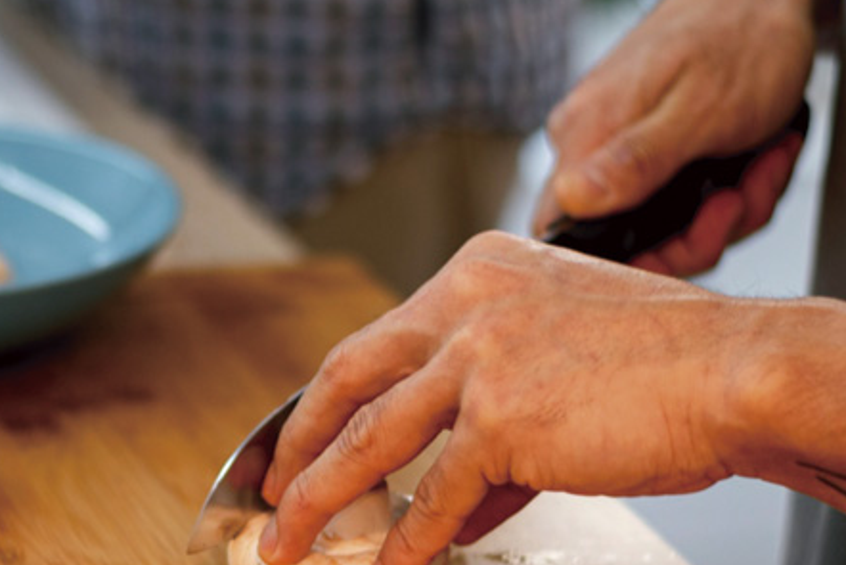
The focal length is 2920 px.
Checking: how far is the chef's knife near (567, 236) from my camera right now, in inches? Leave out the unit.
42.3
